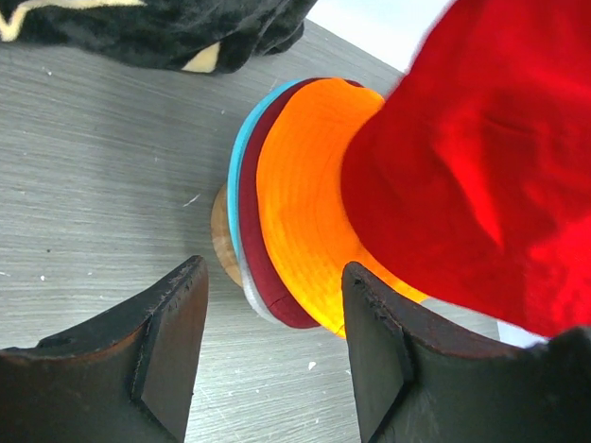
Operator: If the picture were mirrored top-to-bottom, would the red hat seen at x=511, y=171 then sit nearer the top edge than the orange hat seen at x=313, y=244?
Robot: no
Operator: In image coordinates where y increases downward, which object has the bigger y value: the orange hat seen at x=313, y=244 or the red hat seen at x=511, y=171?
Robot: the orange hat
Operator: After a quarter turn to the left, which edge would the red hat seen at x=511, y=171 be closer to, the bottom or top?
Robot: top
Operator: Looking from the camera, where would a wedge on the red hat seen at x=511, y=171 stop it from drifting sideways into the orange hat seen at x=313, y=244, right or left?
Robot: left
